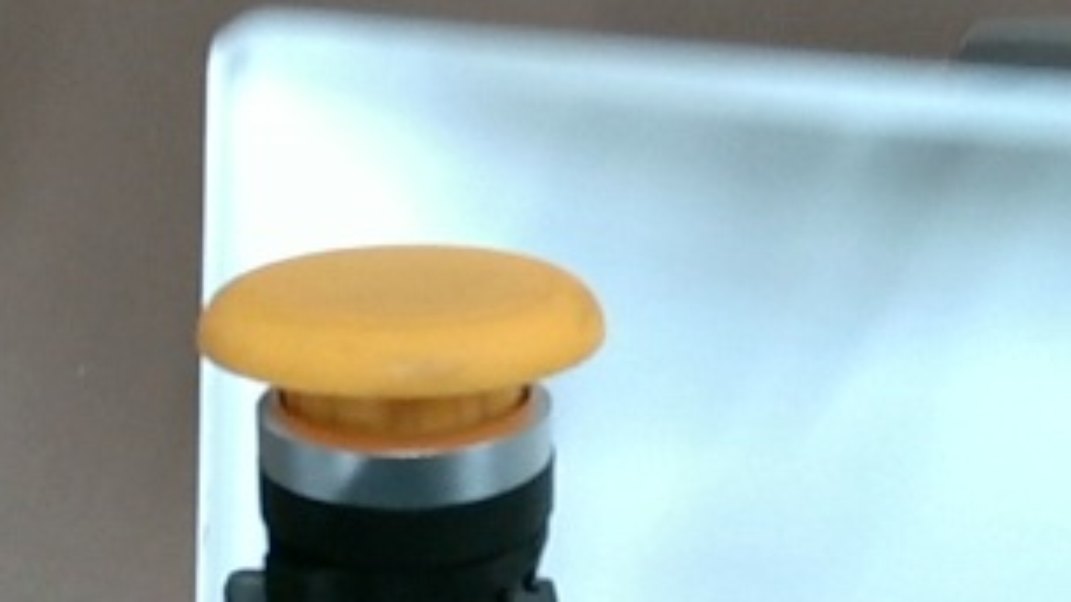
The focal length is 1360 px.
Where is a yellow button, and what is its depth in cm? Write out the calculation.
Position in the image: (442, 330)
Edges: (201, 339), (600, 339)
Apparent span = 600 - 201 = 399 px
True span ≈ 4.1 cm
Depth = focal length · true span / apparent span = 1360 · 4.1 / 399 = 14.0 cm
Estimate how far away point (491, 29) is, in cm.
42.3
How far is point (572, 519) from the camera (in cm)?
26.9
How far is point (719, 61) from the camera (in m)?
0.425
